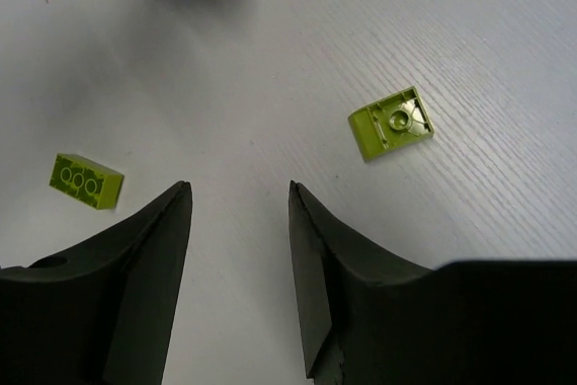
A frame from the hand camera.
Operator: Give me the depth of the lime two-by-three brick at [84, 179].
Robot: Close to 35.0 cm.
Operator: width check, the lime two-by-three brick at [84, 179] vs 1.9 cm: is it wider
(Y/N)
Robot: Y.
